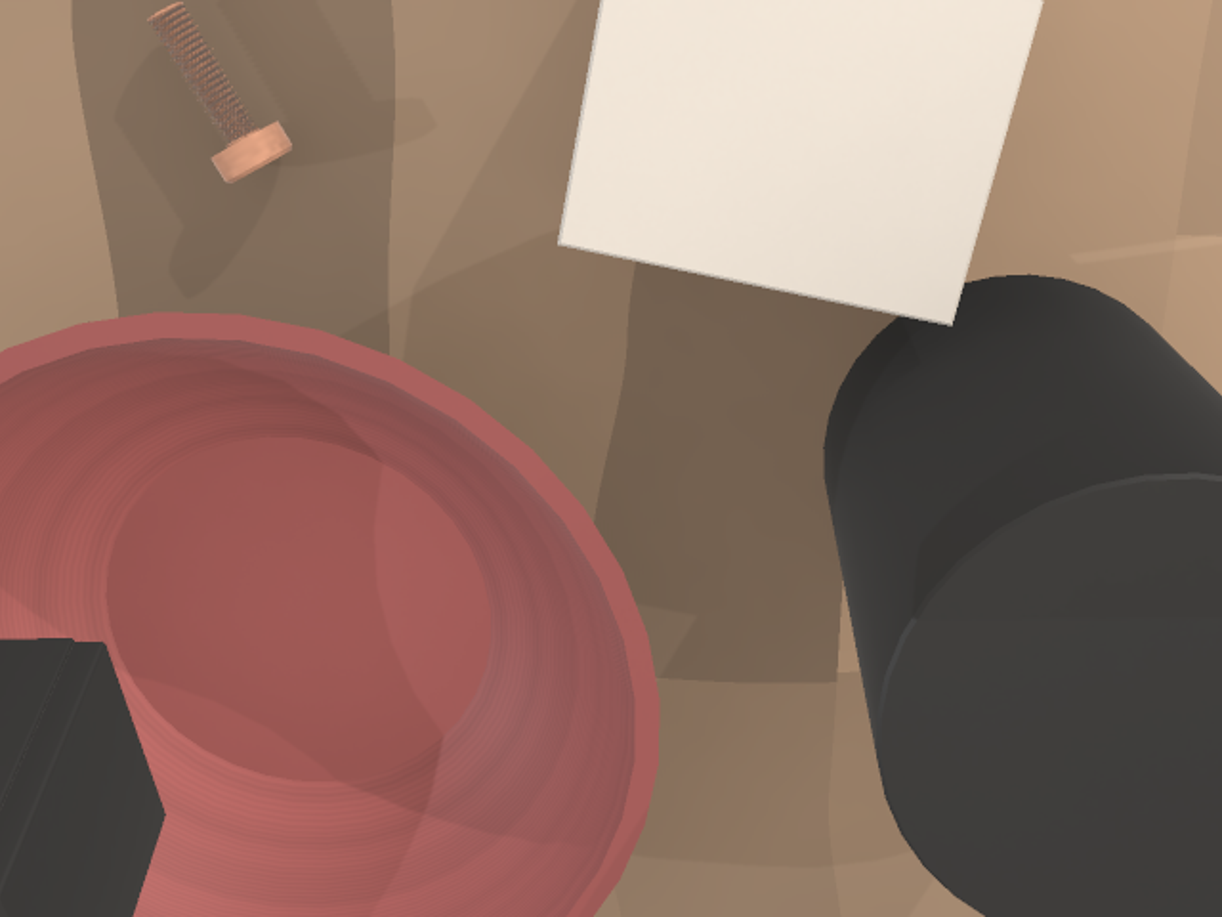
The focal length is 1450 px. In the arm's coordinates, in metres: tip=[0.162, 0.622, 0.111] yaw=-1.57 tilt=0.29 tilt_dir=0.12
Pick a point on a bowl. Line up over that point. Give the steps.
Bowl: pixel (287, 614)
Where the gripper would land: (766, 355)
Gap right in the image: about -0.067 m
Gap up in the image: about -0.036 m
Image right, in the arm's axes = (cos(yaw), sin(yaw)) = (cos(-1.57), sin(-1.57)) = (0.001, -1.000)
Image up, in the arm's axes = (-sin(yaw), cos(yaw)) = (1.000, 0.001)
Move = gap right * image right + gap up * image up = -0.067 * (0.001, -1.000) + (-0.036) * (1.000, 0.001) = (-0.036, 0.067) m
New position = tip + move = (0.162, 0.622) + (-0.036, 0.067) = (0.126, 0.689) m
Length of the move = sqrt((-0.036)^2 + 0.067^2) = 0.076 m
Lined up already (within 0.02 m)? 0.076 >= 0.02, so no
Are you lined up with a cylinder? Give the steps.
Cylinder: pixel (1110, 621)
Where the gripper would land: (766, 355)
Gap right in the image: about 0.028 m
Gap up in the image: about -0.003 m
Image right, in the arm's axes = (cos(yaw), sin(yaw)) = (cos(-1.57), sin(-1.57)) = (0.001, -1.000)
Image up, in the arm's axes = (-sin(yaw), cos(yaw)) = (1.000, 0.001)
Move = gap right * image right + gap up * image up = 0.028 * (0.001, -1.000) + (-0.003) * (1.000, 0.001) = (-0.003, -0.028) m
New position = tip + move = (0.162, 0.622) + (-0.003, -0.028) = (0.159, 0.594) m
Length of the move = sqrt((-0.003)^2 + (-0.028)^2) = 0.028 m
Lined up (within 0.02 m)? 0.028 >= 0.02, so no
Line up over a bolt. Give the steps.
Bolt: pixel (218, 98)
Where the gripper would land: (766, 355)
Gap right in the image: about -0.067 m
Gap up in the image: about 0.036 m
Image right, in the arm's axes = (cos(yaw), sin(yaw)) = (cos(-1.57), sin(-1.57)) = (0.001, -1.000)
Image up, in the arm's axes = (-sin(yaw), cos(yaw)) = (1.000, 0.001)
Move = gap right * image right + gap up * image up = -0.067 * (0.001, -1.000) + 0.036 * (1.000, 0.001) = (0.036, 0.067) m
New position = tip + move = (0.162, 0.622) + (0.036, 0.067) = (0.198, 0.689) m
Length of the move = sqrt(0.036^2 + 0.067^2) = 0.076 m
Lined up already (within 0.02 m)? 0.076 >= 0.02, so no
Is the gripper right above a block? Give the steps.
Block: pixel (799, 142)
Where the gripper would land: (766, 355)
Gap right in the image: about 0.003 m
Gap up in the image: about 0.032 m
Image right, in the arm's axes = (cos(yaw), sin(yaw)) = (cos(-1.57), sin(-1.57)) = (0.001, -1.000)
Image up, in the arm's axes = (-sin(yaw), cos(yaw)) = (1.000, 0.001)
Move = gap right * image right + gap up * image up = 0.003 * (0.001, -1.000) + 0.032 * (1.000, 0.001) = (0.032, -0.003) m
New position = tip + move = (0.162, 0.622) + (0.032, -0.003) = (0.194, 0.619) m
Length of the move = sqrt(0.032^2 + (-0.003)^2) = 0.032 m
Lined up (within 0.02 m)? 0.032 >= 0.02, so no
